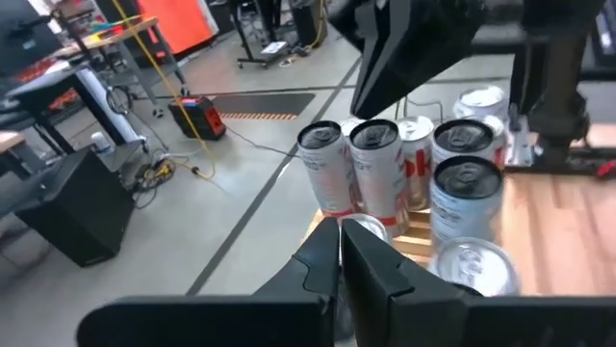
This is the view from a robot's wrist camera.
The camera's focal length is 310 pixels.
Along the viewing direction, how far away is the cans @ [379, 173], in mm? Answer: 338
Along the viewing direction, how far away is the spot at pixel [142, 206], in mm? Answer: 2441
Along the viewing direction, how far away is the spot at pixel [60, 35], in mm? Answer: 2617
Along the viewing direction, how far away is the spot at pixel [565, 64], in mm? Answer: 480
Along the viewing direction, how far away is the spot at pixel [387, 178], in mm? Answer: 344
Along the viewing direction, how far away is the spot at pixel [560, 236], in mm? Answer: 531
